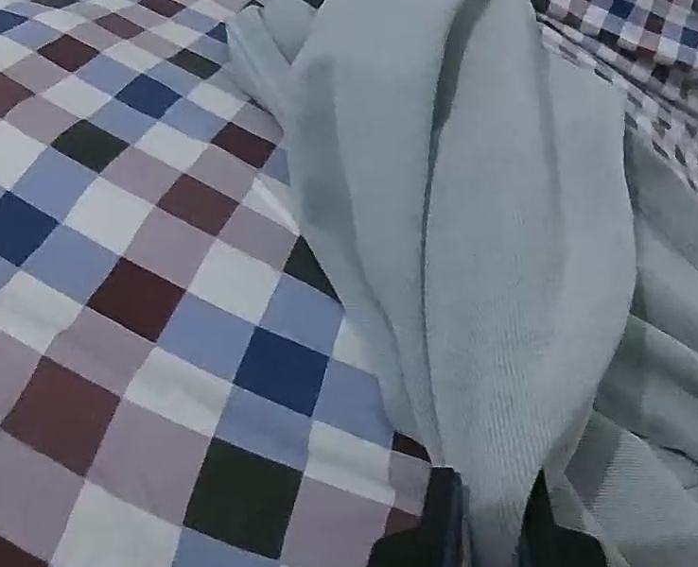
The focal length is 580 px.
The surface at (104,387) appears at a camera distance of 15.0 centimetres.
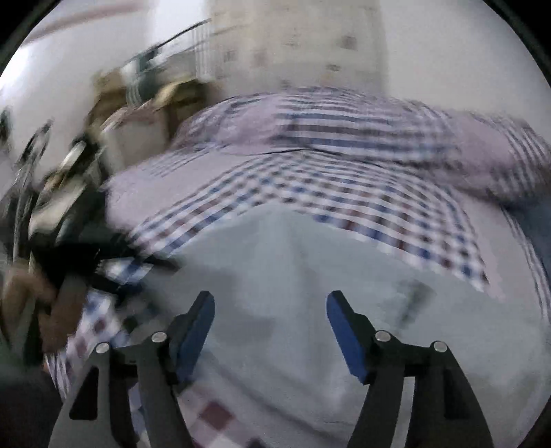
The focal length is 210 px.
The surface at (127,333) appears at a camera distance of 21.2 centimetres.
